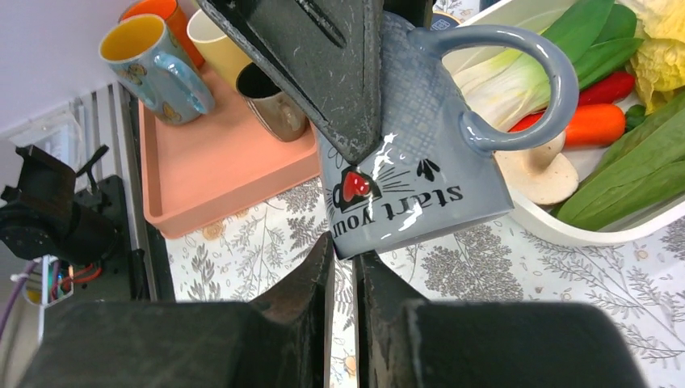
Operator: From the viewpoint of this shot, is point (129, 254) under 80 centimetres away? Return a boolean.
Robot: true
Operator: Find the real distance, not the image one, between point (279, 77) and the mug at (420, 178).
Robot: around 5.6 centimetres
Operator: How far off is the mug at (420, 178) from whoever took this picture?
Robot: around 10.8 centimetres
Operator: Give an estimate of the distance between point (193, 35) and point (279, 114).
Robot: around 15.8 centimetres
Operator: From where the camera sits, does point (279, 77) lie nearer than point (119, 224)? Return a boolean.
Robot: true
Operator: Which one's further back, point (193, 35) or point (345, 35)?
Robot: point (193, 35)
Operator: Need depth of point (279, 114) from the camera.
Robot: around 37.5 centimetres
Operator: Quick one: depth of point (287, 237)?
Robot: around 39.7 centimetres
